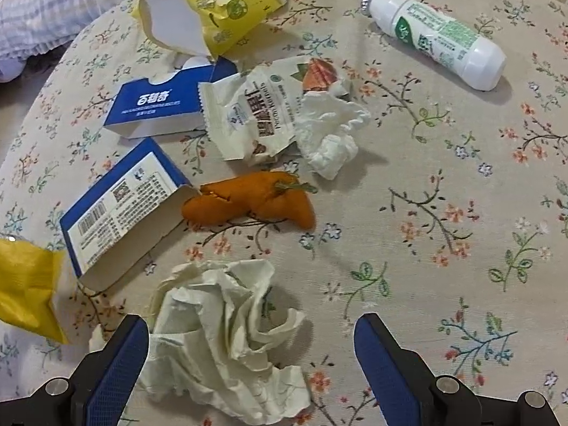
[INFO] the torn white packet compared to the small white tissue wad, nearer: The small white tissue wad
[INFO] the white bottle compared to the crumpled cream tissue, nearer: The crumpled cream tissue
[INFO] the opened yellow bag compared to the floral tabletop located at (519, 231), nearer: The floral tabletop
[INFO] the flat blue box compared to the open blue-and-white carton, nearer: The open blue-and-white carton
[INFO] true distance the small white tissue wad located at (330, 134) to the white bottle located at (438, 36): 11 centimetres
